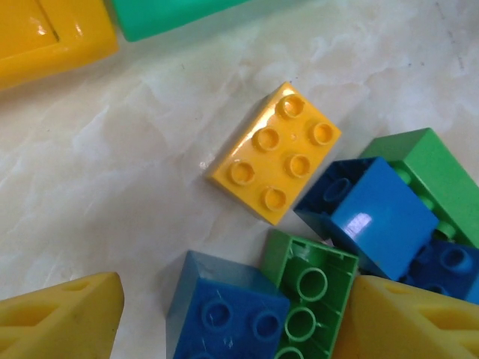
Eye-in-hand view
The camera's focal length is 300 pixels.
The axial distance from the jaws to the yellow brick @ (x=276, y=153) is 37 mm.
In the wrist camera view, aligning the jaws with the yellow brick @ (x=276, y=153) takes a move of 15 mm right and 32 mm up.
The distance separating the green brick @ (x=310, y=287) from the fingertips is 40 mm.
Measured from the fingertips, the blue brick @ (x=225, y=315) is 8 mm away.
